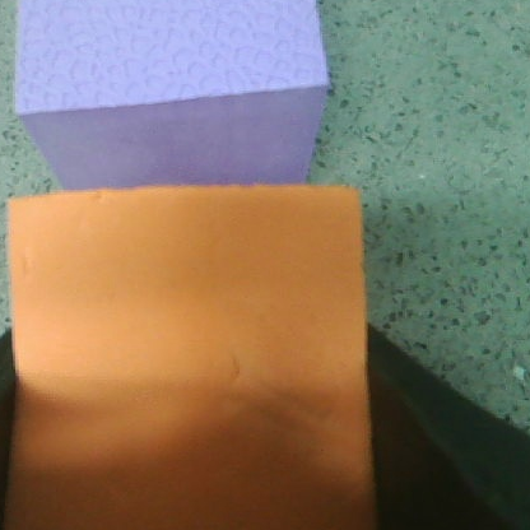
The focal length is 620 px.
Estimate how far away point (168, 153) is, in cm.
13.7
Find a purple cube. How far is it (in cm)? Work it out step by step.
Location: (172, 68)
Edge pixels: (17, 64), (325, 64)
Apparent size = 325 − 17 = 308 px
True size ≈ 6.0 cm
Depth = focal length × true size / apparent size = 620 × 6.0 / 308 = 12.1 cm
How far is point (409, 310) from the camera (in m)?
0.159
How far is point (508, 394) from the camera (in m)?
0.150
